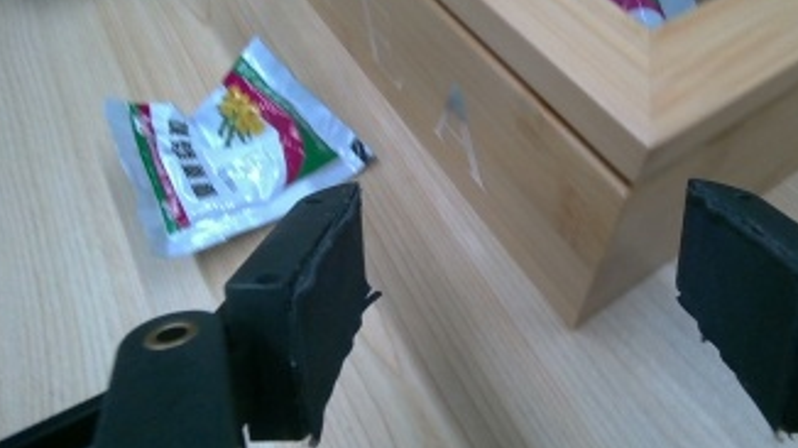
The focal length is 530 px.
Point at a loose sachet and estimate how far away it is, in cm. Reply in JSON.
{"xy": [223, 148], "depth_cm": 20.1}
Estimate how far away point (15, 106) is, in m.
0.221
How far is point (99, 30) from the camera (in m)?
0.250
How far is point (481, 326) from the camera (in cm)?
16.5
